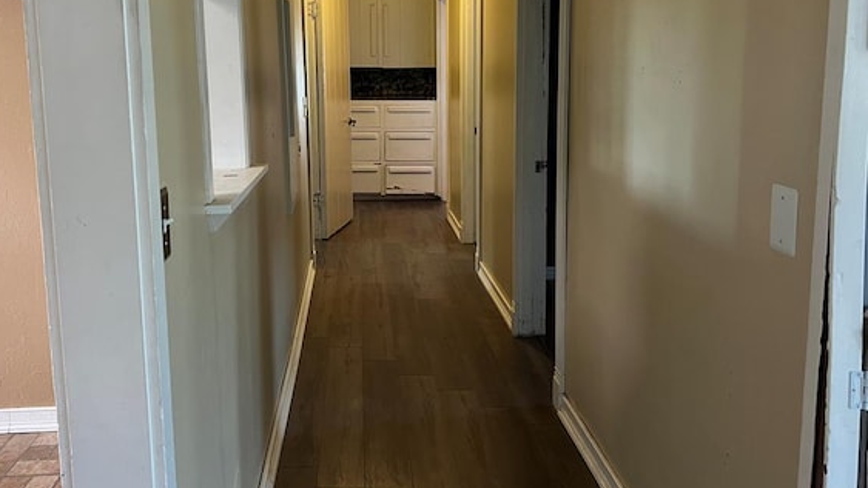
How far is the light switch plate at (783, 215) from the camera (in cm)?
115.8
